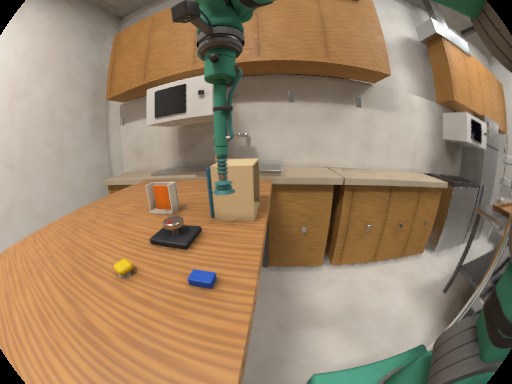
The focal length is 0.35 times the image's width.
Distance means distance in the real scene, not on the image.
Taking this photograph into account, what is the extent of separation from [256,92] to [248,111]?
0.23 m

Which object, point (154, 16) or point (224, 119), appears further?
point (154, 16)

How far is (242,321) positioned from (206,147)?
1.88 meters

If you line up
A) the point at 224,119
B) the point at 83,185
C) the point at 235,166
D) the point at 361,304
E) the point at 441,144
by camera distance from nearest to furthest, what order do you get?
the point at 224,119 < the point at 235,166 < the point at 361,304 < the point at 441,144 < the point at 83,185

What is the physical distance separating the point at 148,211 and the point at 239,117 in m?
1.38

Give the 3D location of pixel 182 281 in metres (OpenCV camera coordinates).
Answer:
(-0.176, 0.215, 0.373)

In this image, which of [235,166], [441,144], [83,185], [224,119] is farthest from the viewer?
[83,185]

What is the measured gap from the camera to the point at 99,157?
2.08 meters

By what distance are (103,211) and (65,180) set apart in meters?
1.83

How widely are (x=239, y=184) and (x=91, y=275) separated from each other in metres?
0.59

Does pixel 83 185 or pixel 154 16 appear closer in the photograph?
pixel 154 16

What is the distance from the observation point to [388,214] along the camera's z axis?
142.8cm

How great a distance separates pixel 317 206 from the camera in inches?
58.71

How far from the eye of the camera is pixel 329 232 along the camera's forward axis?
5.973ft

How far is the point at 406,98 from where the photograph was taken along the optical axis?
56.74 inches

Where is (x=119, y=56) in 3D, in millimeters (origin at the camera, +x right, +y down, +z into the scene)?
(-1669, -1657, 1306)

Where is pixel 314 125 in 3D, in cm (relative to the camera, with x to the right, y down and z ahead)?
(60.6, -68.9, 172.1)

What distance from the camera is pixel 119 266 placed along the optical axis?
347mm

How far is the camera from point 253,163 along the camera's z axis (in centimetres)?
66.6

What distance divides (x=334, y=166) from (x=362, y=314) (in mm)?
1475

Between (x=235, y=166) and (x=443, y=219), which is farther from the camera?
(x=443, y=219)

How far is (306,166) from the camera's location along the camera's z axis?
185.5 centimetres

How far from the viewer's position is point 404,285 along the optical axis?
1166 millimetres
